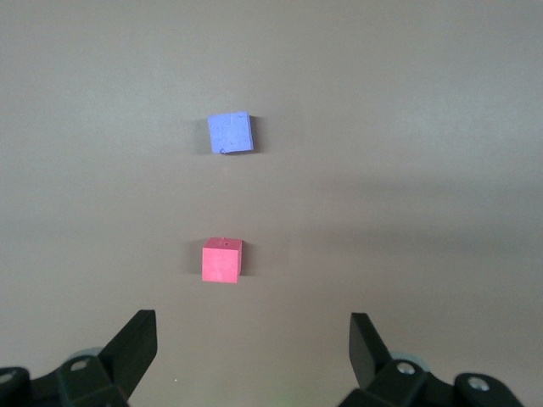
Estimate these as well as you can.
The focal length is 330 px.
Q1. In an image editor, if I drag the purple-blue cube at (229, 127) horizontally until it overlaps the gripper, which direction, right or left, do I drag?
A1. right

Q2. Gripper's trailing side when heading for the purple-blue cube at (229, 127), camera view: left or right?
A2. right

